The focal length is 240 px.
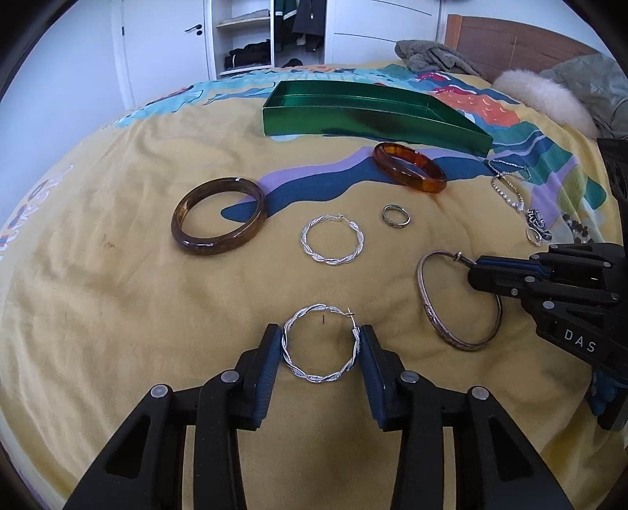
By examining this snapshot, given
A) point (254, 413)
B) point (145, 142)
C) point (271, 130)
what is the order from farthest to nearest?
point (145, 142)
point (271, 130)
point (254, 413)

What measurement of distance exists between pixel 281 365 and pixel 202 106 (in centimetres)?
47.7

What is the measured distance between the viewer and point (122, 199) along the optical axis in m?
0.17

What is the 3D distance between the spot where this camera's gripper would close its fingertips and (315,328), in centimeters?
1.7

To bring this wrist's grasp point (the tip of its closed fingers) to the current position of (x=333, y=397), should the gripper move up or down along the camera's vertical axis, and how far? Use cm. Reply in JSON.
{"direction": "down", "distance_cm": 2.3}

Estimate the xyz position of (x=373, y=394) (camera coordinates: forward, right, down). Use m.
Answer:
(0.079, 0.020, 0.047)

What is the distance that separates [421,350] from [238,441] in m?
0.10

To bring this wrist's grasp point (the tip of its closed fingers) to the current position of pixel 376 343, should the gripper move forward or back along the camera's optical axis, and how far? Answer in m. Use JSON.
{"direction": "back", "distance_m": 0.033}

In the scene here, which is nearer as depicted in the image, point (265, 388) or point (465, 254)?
point (265, 388)

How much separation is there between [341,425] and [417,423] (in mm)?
46

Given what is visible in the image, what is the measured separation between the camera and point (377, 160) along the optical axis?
0.19m

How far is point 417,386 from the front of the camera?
0.228 feet

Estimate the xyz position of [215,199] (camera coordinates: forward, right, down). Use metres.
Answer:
(0.174, -0.082, -0.054)

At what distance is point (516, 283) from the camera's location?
0.354ft

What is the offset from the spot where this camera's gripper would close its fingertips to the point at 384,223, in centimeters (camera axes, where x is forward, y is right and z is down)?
(2.8, 4.4, -6.5)

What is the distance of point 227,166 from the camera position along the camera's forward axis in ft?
0.66

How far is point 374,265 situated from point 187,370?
0.382ft

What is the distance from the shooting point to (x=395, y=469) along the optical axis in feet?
0.24

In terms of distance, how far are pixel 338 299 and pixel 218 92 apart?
0.60m

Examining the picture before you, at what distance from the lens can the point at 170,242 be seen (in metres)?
0.15

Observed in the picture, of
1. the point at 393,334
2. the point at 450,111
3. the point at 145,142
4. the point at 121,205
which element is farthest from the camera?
the point at 450,111

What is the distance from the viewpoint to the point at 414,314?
0.393 ft

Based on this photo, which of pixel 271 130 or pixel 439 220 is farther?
pixel 271 130

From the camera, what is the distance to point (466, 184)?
204 millimetres

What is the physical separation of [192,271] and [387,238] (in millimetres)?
125

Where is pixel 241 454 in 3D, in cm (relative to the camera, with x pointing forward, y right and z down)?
(7.7, -3.3, 8.1)

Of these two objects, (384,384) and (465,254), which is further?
(465,254)
